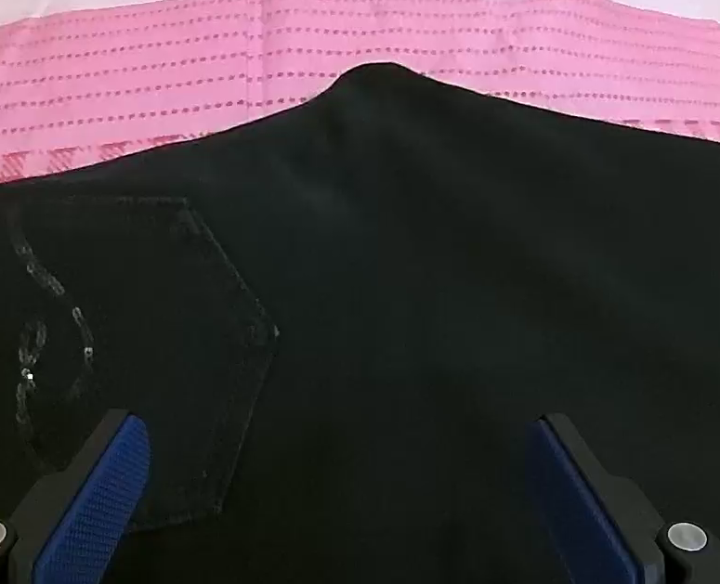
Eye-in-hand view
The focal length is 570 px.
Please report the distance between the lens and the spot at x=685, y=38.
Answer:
approx. 0.364 m
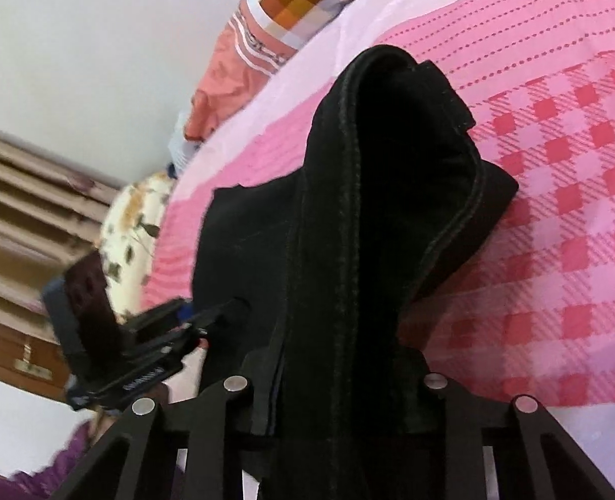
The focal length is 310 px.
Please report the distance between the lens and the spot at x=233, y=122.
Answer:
approx. 0.562 m
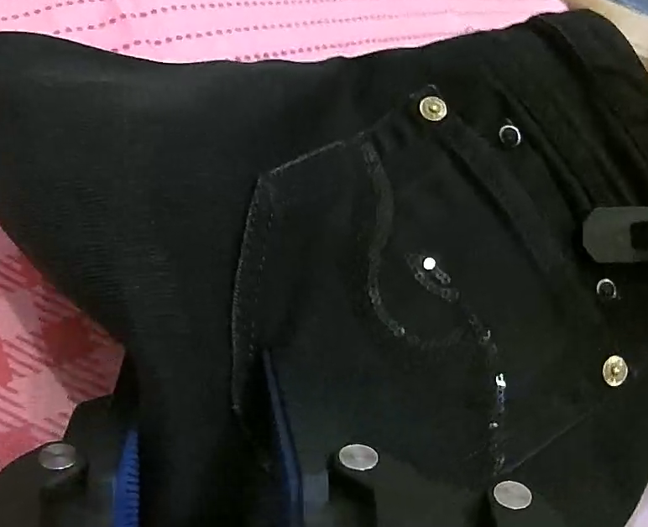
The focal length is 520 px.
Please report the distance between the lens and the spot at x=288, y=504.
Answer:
approx. 0.077 m
